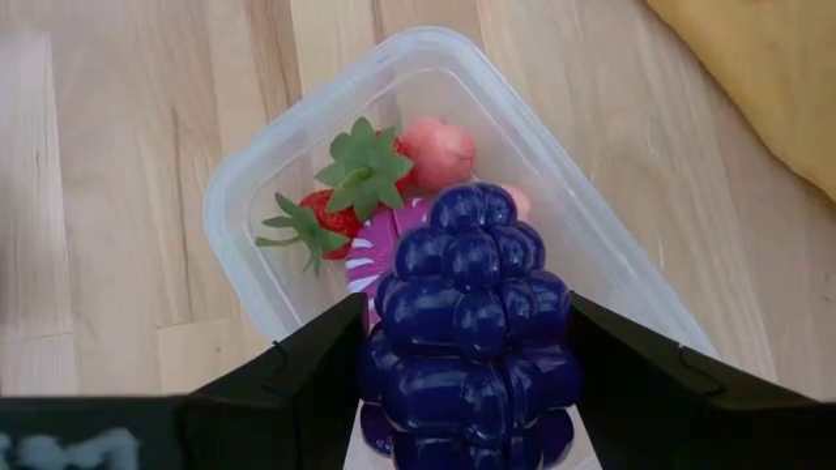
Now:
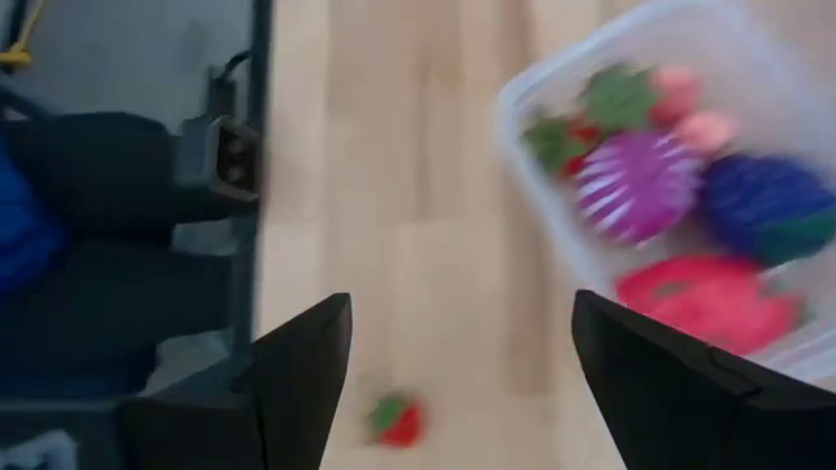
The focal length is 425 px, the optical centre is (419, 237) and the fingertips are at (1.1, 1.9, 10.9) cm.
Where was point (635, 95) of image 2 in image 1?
[381, 161]
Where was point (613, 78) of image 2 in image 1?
[355, 140]
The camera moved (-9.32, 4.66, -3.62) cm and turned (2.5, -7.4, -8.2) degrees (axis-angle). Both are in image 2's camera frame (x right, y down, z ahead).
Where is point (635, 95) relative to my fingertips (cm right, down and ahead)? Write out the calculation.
Match in image 1: (381, 161)
Lens distortion: small
Without the rotation = (381, 161) rotated by (-2.5, 7.4, 8.2) degrees = (446, 179)
Disparity in x = 446 − 635 = -189 px
Pixels from centre = 446 − 419 = 27 px
Depth = (focal length × move right − pixels from centre × move ahead) / disparity = (425 × (-9.32) − 27 × (-3.62)) / (-189) = (-3961 − (-97.74)) / (-189) = -3863.26 / (-189) = 20.4 cm
Right of the camera ≈ 10.5 cm
Down from the camera ≈ -6.9 cm
From the fingertips = (right, down, depth) − fingertips = (10.5, -6.9, 20.4) − (1.1, 1.9, 10.9) = (9.4, -8.8, 9.5) cm
Between the fingers? no
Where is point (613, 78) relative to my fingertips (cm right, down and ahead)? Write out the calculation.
Match in image 1: (355, 140)
Lens distortion: small
Without the rotation = (355, 140) rotated by (-2.5, 7.4, 8.2) degrees = (423, 156)
Disparity in x = 423 − 613 = -190 px
Pixels from centre = 423 − 419 = 4 px
Depth = (focal length × move right − pixels from centre × move ahead) / disparity = (425 × (-9.32) − 4 × (-3.62)) / (-190) = (-3961 − (-14.48)) / (-190) = -3946.52 / (-190) = 20.8 cm
Right of the camera = (x − centre x) × depth / focal length = (613 − 419) × 20.8 / 425 = 9.5 cm
Down from the camera = (y − centre y) × depth / focal length = (78 − 237) × 20.8 / 425 = -7.8 cm
From the fingertips = (right, down, depth) − fingertips = (9.5, -7.8, 20.8) − (1.1, 1.9, 10.9) = (8.4, -9.7, 9.9) cm
Between the fingers? no
